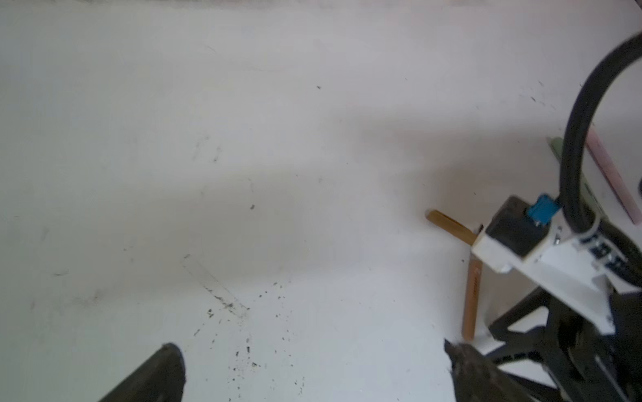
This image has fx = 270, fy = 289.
Q1. Of the two, pixel <372, 6> and the tan cap at <446, 224>, which is closest to the camera?
A1. the tan cap at <446, 224>

Q2. Which object, pixel <215, 340> or pixel <365, 69>, has more distance to the camera?
A2. pixel <365, 69>

Q3. How much distance lies between pixel <45, 350> and the tan cap at <446, 224>, point to point? (in millimeters)
A3. 413mm

Q4. How far do you reckon pixel <215, 340> is from pixel <277, 306>? (in millimeters)
A4. 64mm

Q5. Estimate the real-world distance between pixel <372, 6> and pixel <224, 370>. (in millimeters)
A5. 523mm

Q6. Roughly how far is pixel <85, 308> from pixel <365, 69> in the actual scene? (in millimeters)
A6. 426mm

